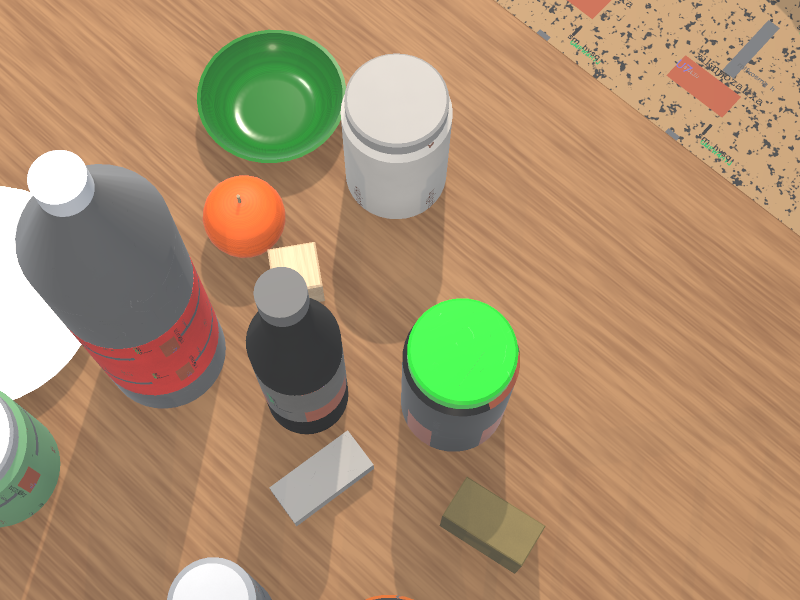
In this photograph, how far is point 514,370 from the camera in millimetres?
754

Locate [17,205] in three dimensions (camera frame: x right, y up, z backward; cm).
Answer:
(-29.1, 7.2, -91.6)

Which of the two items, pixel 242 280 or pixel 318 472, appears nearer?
pixel 318 472

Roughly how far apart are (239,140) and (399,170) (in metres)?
0.165

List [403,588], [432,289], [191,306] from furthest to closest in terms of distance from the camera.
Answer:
[432,289] → [403,588] → [191,306]

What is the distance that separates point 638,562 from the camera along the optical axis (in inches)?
33.46

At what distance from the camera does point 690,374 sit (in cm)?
89.4

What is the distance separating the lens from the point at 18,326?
0.898 metres

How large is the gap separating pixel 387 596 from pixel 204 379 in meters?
0.227

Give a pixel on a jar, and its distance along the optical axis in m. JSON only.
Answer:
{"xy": [458, 374], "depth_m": 0.751}

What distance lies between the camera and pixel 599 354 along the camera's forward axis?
0.899m

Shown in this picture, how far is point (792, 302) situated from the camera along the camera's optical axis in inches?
35.94

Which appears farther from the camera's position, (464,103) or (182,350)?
(464,103)

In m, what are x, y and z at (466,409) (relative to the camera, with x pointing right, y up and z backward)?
(0.042, -0.069, -0.761)

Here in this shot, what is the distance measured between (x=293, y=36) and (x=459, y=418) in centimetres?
36.2

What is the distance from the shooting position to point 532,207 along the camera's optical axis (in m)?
0.936

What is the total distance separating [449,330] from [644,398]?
204 mm

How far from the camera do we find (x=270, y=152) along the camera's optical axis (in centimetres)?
93.9
